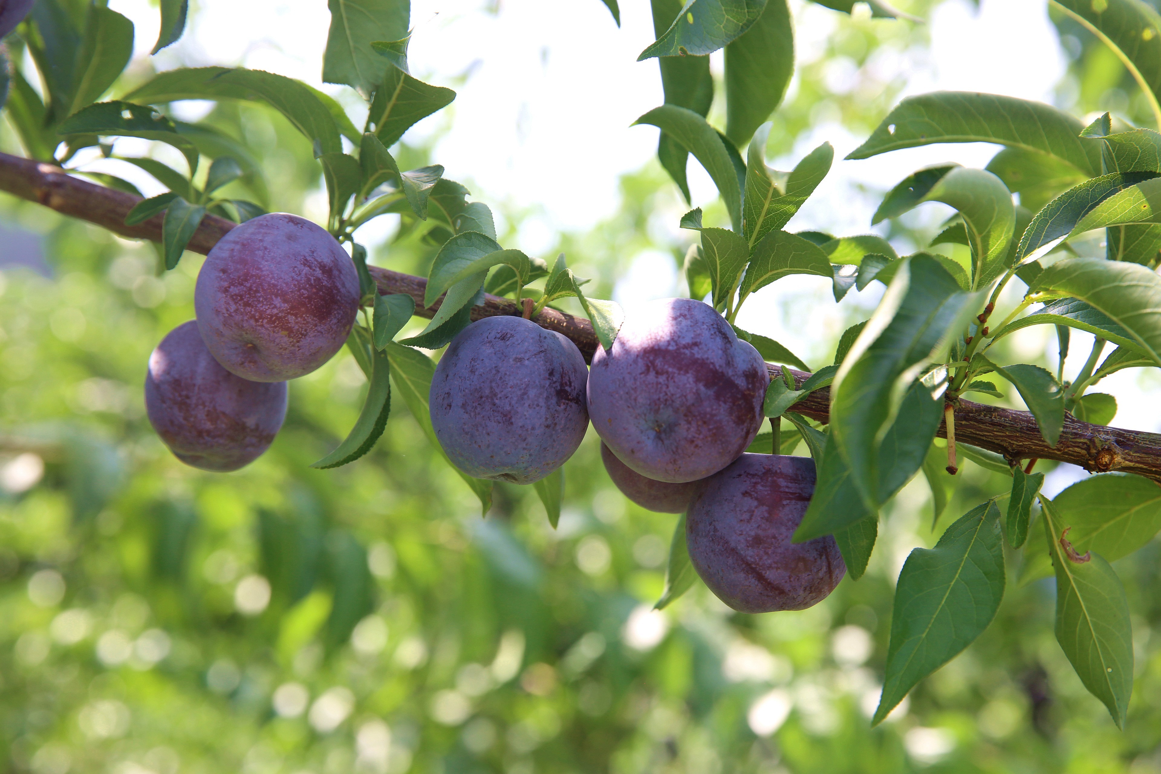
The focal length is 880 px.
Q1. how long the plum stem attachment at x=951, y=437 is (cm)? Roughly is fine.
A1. close to 2 cm

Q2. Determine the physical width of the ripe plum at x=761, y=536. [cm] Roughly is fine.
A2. Around 5 cm, I'd say.

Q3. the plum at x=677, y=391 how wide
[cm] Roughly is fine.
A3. 5 cm wide.

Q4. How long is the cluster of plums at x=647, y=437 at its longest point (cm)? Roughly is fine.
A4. 14 cm, roughly.

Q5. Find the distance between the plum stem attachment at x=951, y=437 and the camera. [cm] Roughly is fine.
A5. I'd estimate 27 cm.

